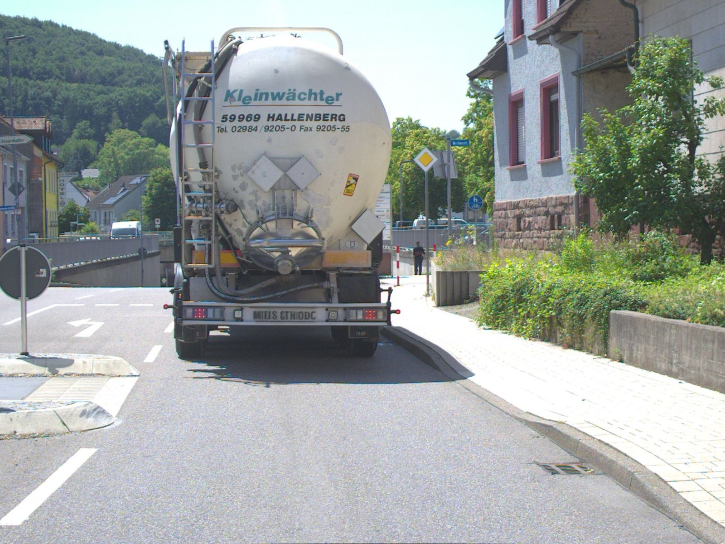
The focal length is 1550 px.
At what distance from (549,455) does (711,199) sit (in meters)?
10.3

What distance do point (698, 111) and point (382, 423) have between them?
10.2m

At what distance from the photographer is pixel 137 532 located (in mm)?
7979

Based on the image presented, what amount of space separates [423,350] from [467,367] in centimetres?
300

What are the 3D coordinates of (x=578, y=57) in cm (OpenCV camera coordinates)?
(429, -422, 3077)

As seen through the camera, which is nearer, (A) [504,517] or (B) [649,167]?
(A) [504,517]

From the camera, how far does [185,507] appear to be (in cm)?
867

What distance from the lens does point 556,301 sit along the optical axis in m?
19.6

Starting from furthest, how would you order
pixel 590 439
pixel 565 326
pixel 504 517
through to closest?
pixel 565 326, pixel 590 439, pixel 504 517

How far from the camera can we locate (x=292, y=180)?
1667cm

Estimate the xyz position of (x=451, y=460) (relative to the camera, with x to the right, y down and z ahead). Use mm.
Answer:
(610, 1280, 10635)

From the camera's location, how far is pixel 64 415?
1183 cm

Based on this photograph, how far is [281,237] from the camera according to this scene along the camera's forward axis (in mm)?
16737

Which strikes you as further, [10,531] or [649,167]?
[649,167]

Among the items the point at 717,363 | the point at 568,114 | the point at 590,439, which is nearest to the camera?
the point at 590,439

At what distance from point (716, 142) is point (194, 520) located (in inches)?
605

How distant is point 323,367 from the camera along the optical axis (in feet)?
58.9

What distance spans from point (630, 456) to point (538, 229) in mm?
25136

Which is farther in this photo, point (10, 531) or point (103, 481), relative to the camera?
point (103, 481)

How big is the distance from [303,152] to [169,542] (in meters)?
9.45

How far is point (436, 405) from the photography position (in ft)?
45.8

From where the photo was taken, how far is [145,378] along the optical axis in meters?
16.4

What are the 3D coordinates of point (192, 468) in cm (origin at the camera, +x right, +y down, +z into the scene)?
(-111, 127, 1012)
